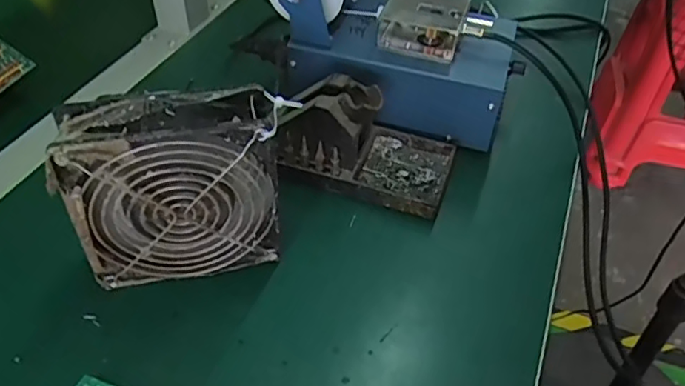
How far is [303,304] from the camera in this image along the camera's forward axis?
15.43 inches

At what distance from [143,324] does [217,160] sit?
12.3 cm

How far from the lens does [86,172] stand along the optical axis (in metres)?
0.321

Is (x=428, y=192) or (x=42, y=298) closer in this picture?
(x=42, y=298)

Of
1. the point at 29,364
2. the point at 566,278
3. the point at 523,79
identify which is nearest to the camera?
the point at 29,364

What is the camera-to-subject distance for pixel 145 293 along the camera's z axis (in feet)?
1.288

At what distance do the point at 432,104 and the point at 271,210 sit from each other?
184mm

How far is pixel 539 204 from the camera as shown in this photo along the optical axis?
0.480m

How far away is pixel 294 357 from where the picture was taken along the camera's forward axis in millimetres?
365

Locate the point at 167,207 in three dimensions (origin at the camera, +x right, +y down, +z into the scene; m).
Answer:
(-0.104, 0.009, 0.353)

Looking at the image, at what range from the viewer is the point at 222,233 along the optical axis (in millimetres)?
379

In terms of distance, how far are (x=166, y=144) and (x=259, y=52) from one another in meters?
0.220

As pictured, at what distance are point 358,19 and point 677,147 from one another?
1224mm

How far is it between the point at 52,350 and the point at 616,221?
55.32 inches

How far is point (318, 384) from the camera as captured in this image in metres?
0.352

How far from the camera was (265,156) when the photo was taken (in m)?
0.348

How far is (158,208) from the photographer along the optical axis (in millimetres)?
352

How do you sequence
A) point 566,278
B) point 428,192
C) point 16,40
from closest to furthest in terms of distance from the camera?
1. point 428,192
2. point 16,40
3. point 566,278

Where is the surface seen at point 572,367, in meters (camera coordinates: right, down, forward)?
(0.453, 0.344, 1.158)

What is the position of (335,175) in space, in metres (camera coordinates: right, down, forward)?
(-0.006, -0.014, 0.455)

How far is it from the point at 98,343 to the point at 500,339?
252 millimetres

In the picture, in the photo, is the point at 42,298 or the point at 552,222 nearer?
the point at 42,298

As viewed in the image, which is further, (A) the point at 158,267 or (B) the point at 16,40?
(B) the point at 16,40
